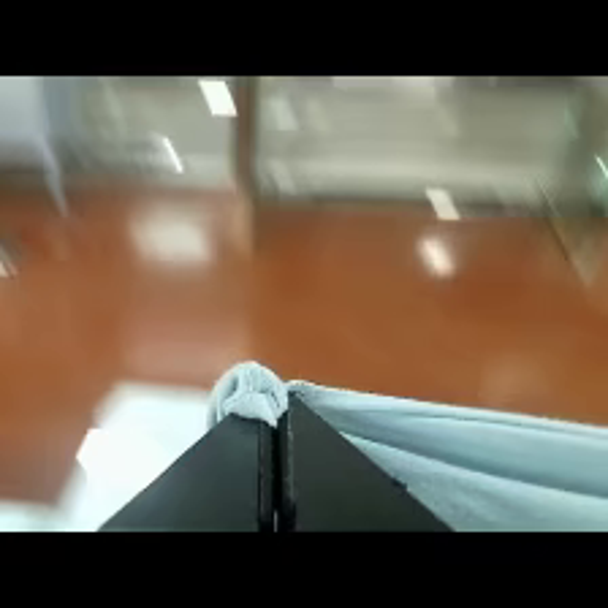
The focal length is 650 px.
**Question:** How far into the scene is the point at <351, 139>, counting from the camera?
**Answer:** 0.946 m

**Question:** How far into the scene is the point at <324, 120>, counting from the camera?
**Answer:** 0.931 m

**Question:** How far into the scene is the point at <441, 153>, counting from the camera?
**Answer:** 0.949 m

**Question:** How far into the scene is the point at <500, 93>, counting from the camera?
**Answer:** 0.893 m

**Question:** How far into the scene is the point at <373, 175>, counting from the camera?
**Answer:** 0.975 m

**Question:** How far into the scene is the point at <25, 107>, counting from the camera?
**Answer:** 0.949 m

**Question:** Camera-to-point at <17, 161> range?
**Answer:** 0.997 m

